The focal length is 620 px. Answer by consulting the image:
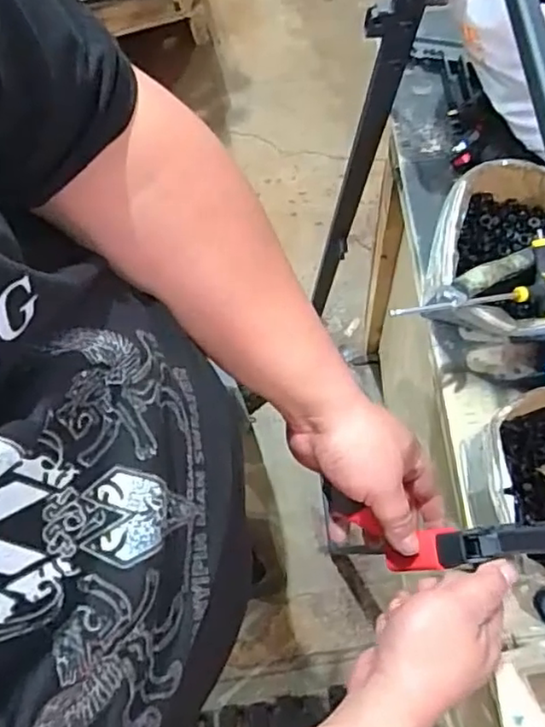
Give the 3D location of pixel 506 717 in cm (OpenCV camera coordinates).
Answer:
(20.2, 30.4, 52.3)

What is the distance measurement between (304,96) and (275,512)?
1049mm

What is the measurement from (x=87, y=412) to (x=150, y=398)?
0.031 meters

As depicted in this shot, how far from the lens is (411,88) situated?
0.700 metres

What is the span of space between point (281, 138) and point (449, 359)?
111.4 centimetres

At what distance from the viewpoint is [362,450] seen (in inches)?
16.54

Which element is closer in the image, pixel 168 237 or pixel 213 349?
pixel 168 237

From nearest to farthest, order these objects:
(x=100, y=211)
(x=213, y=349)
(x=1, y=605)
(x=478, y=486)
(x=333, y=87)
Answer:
1. (x=1, y=605)
2. (x=100, y=211)
3. (x=213, y=349)
4. (x=478, y=486)
5. (x=333, y=87)

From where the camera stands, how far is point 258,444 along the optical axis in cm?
133.1

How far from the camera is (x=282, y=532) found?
130.0cm

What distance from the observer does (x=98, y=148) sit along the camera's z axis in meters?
0.307

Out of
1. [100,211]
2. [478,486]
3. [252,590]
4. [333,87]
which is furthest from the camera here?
[333,87]

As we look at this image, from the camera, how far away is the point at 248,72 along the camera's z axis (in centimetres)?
165.2

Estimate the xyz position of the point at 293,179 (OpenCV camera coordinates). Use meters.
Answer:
(0.057, -0.463, 1.548)

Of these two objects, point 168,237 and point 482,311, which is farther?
point 482,311

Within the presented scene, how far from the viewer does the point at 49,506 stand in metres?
0.240

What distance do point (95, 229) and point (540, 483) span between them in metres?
0.445

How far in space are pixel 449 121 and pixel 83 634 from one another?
0.632 meters

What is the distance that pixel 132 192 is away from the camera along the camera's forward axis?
31.7 centimetres

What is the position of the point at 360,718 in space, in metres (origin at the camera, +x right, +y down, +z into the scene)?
(0.051, 0.201, 0.351)

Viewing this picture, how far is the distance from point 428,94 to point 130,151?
501mm

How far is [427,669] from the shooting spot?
1.188ft

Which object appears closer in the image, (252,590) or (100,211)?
(100,211)
